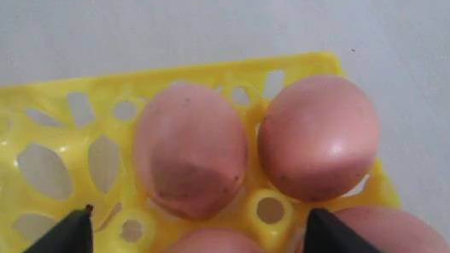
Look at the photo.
Advance the TCP 20 cm along its approach direction: would it remain short of the yellow tray at (33, 110)? Yes or no?
No
left or right of the gripper, the yellow tray at (33, 110)?
Left
